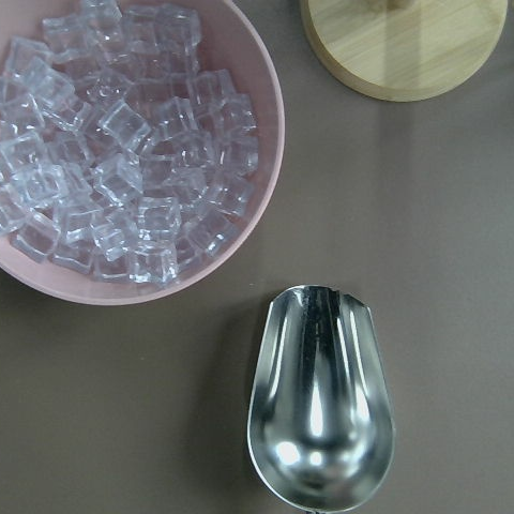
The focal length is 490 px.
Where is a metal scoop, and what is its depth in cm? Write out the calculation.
Position in the image: (320, 418)
Edges: (252, 399), (388, 399)
Size in pixels = 388 - 252 = 136 px
Real size ≈ 9.6 cm
Depth = focal length × real size / size in pixels = 490 × 9.6 / 136 = 34.6 cm
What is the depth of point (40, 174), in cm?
30.2
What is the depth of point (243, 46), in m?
0.296
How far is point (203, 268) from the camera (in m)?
0.281
